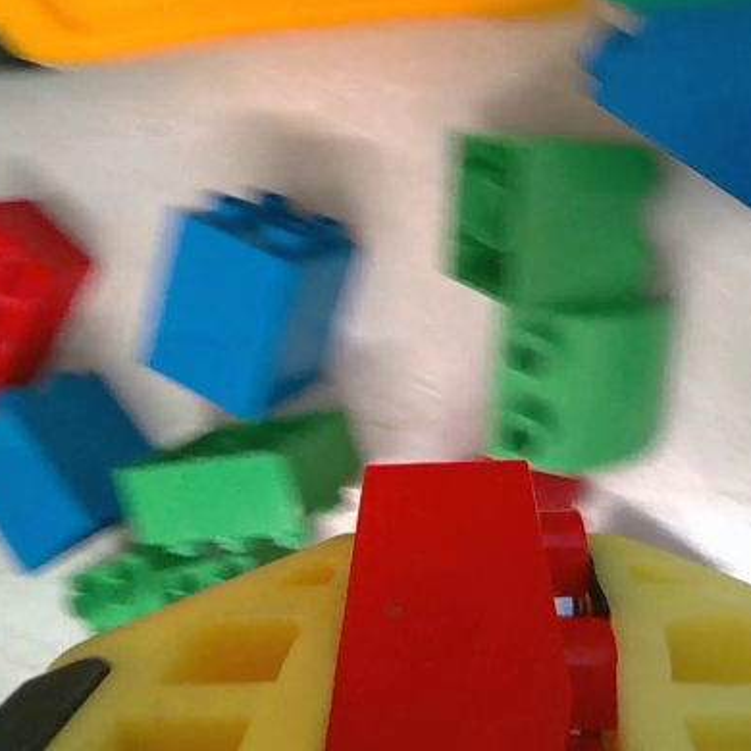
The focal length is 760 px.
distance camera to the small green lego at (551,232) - 139 millimetres
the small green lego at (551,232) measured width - 39 millimetres
